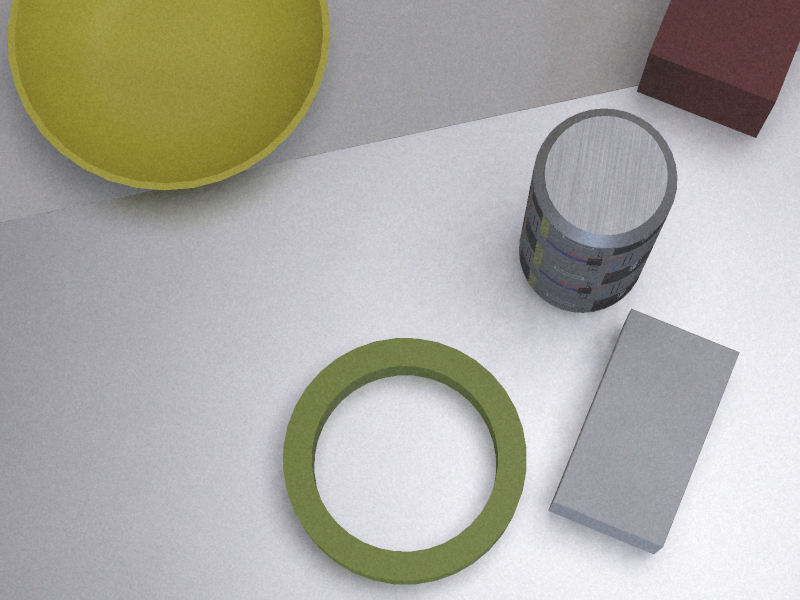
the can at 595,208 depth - 813 mm
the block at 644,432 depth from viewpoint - 895 mm
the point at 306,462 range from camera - 907 mm
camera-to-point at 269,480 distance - 930 mm
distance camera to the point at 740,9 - 909 mm
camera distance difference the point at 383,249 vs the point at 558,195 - 134 mm
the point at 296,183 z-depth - 954 mm
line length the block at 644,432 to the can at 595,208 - 122 mm
